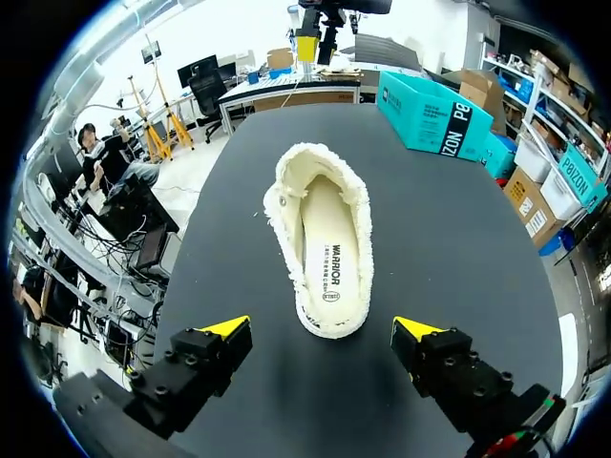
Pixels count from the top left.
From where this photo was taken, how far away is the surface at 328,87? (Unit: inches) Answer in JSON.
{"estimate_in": 40.3}
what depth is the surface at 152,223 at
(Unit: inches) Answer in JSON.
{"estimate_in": 39.4}
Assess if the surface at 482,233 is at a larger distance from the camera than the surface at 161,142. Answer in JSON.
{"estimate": false}
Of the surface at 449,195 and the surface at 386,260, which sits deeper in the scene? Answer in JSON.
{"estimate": "surface at 449,195"}
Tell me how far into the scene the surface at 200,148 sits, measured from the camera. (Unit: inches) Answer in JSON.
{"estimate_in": 86.5}
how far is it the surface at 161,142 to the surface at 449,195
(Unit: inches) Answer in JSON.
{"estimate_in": 127.9}
